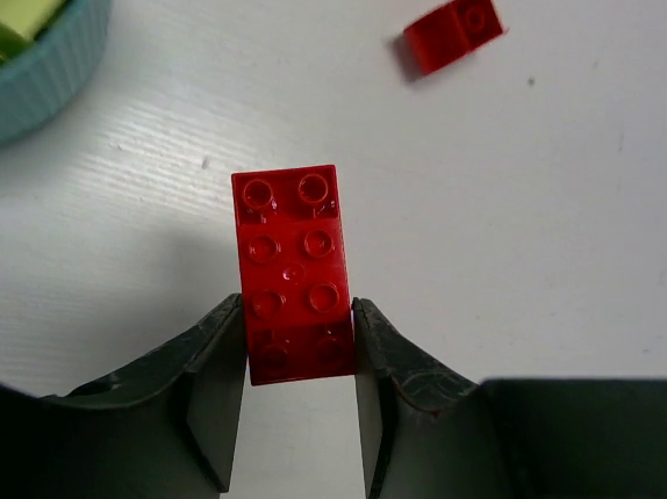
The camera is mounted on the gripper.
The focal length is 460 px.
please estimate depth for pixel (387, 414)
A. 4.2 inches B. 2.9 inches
B
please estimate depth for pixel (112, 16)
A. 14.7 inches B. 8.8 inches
B
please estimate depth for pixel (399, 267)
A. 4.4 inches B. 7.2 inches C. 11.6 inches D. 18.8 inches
C
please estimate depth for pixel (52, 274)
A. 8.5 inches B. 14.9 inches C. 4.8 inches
A
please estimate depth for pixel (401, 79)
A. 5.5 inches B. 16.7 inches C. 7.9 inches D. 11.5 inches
D
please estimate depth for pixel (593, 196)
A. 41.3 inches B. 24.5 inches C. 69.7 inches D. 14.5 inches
D
